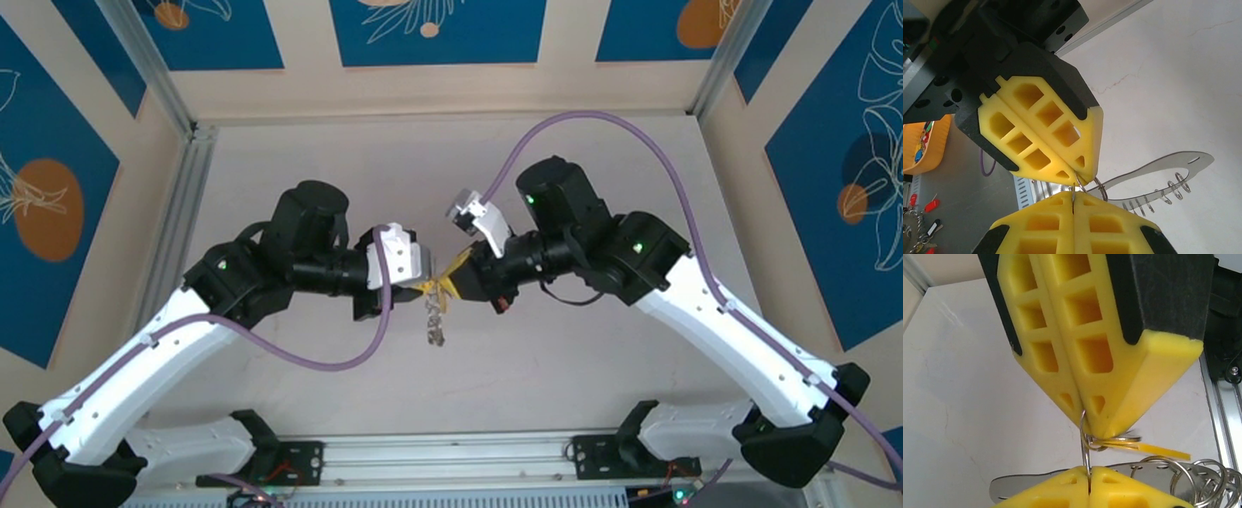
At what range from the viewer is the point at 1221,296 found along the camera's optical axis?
1.170 feet

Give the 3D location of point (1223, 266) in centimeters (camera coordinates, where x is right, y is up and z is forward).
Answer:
(20.2, 15.4, 34.1)

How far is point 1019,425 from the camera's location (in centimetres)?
47.4

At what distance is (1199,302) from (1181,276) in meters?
0.014

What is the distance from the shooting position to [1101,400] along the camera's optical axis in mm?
74

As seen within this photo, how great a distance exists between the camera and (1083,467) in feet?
0.289

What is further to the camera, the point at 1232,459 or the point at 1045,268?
the point at 1232,459

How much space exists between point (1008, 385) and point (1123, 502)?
47.9 centimetres

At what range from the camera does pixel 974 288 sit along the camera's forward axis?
74.3 centimetres

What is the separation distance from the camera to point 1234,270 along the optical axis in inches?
13.09

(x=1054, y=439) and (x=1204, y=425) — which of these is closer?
(x=1204, y=425)

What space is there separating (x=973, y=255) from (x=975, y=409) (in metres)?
0.463

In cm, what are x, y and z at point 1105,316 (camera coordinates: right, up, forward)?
(0.8, 1.5, 6.1)

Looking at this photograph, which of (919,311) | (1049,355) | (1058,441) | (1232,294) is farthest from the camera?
(919,311)

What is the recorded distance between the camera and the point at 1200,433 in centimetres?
38.3

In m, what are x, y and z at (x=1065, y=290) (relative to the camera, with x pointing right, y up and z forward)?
(-0.002, 0.022, 0.065)

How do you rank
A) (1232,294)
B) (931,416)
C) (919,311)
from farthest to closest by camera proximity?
1. (919,311)
2. (931,416)
3. (1232,294)

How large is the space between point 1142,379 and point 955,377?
22.86 inches

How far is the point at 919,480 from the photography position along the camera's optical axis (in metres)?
0.467

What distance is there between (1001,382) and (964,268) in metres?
0.439

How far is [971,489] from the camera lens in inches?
17.09

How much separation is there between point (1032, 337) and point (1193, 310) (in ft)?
0.156

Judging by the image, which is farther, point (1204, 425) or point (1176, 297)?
point (1204, 425)
